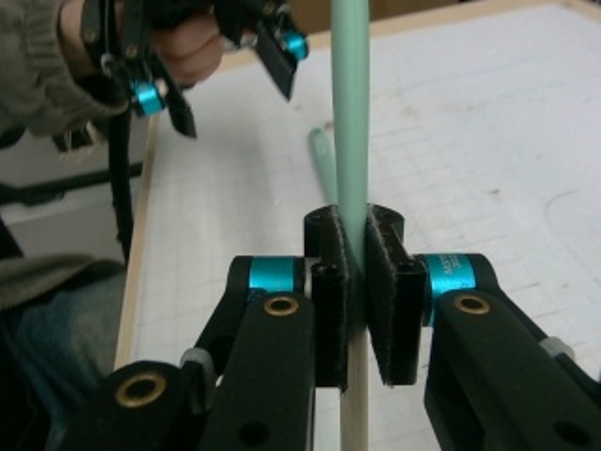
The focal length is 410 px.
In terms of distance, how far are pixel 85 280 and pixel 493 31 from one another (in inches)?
21.56

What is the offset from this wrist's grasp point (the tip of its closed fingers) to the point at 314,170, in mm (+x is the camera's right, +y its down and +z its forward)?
(1, -52, 225)

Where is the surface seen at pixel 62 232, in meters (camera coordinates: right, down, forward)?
(-0.775, 0.021, 1.343)

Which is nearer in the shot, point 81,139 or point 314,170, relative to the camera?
point 314,170

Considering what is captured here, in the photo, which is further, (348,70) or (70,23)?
(70,23)

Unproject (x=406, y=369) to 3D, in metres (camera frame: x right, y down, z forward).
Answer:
(0.022, 0.029, 0.083)

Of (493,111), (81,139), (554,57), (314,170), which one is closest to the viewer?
(314,170)

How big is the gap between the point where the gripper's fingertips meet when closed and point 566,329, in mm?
172

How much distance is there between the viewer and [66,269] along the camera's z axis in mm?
444

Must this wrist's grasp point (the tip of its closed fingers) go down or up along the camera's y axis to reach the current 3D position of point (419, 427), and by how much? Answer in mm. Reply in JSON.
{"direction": "down", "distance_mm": 89}

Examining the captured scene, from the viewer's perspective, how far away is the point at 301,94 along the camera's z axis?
0.431 meters

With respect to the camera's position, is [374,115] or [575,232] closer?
[575,232]

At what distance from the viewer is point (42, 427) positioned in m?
0.300

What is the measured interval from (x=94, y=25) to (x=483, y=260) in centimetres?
21.7

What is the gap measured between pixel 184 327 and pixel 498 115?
1.022 ft

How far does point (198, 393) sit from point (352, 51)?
7.0 centimetres

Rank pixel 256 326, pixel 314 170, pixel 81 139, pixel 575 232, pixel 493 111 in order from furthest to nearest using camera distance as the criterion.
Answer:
1. pixel 81 139
2. pixel 493 111
3. pixel 314 170
4. pixel 575 232
5. pixel 256 326

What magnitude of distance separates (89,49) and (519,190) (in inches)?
11.14

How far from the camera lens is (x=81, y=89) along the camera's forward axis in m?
0.337

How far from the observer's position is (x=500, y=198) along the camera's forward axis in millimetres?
286

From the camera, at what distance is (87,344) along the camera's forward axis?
1.115 ft

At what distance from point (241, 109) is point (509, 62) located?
0.284m

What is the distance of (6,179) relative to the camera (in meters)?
1.608

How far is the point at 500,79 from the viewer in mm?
398

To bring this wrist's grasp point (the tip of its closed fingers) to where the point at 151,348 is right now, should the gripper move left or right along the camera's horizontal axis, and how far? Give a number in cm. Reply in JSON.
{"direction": "left", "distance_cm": 9.9}

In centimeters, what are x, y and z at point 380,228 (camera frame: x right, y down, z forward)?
(1.9, 0.1, 9.4)

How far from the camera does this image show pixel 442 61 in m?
0.441
